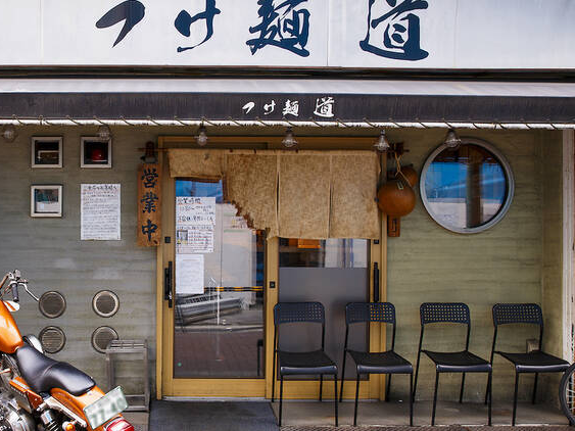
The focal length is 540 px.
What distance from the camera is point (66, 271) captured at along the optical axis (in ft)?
18.7

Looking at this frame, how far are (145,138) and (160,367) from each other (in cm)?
247

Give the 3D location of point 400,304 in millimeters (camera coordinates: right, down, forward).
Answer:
(1252, 988, 5970)

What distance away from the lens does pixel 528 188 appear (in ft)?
19.9

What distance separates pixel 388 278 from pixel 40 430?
3.69 metres

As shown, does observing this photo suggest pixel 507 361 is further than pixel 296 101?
Yes

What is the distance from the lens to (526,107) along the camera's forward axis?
4.61 meters

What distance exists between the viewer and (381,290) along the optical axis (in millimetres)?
5924

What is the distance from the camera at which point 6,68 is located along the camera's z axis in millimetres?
5151

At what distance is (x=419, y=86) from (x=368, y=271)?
6.79 feet

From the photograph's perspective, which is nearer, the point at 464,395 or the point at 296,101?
the point at 296,101

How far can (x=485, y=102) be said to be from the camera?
180 inches

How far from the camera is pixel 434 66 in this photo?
5303 millimetres

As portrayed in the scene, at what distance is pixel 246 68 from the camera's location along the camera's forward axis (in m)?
5.26

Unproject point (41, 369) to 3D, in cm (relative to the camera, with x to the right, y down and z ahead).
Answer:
(-175, 109, 375)

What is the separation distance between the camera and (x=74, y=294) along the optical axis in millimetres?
5708

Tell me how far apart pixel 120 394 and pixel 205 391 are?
7.56 feet

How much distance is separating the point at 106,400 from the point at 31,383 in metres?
0.66

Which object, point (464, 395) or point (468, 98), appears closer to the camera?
point (468, 98)

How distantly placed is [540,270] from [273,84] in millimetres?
3645

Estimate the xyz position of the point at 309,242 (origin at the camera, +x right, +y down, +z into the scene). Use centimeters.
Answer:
(24, 30, 586)
